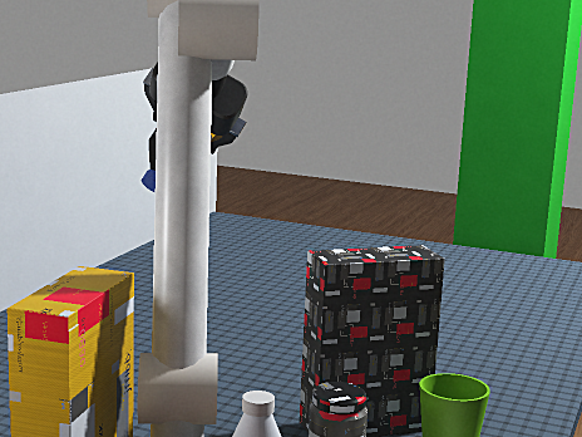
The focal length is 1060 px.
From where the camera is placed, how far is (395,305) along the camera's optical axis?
122.4cm

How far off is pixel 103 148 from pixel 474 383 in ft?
2.956

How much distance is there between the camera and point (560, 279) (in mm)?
1929

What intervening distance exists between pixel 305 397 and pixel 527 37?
140.3 cm

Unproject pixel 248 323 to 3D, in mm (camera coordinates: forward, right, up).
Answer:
(1626, -65, -161)

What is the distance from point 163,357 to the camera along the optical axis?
1.075 meters

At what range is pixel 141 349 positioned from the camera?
58.98 inches

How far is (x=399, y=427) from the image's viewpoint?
4.155ft

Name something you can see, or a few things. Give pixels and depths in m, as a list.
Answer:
- box (70, 391): 1.001 m
- jar (336, 436): 1.105 m

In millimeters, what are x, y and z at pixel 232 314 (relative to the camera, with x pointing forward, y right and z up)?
(1662, -92, -151)

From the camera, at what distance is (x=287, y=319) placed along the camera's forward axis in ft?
5.416

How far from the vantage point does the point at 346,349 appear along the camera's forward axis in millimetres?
1217

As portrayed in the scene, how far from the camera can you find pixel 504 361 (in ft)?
4.988

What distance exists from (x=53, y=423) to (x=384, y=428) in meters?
0.424
